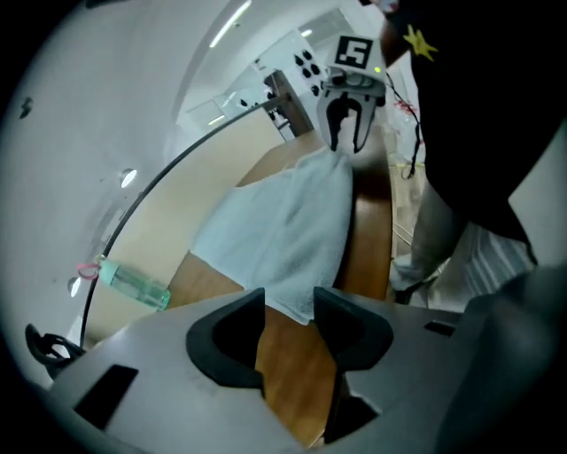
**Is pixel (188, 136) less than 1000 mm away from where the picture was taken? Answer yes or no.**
no

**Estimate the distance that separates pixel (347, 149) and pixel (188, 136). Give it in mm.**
3600 mm

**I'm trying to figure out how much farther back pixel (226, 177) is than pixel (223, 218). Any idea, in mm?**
154 mm

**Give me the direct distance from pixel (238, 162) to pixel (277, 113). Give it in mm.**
773 mm

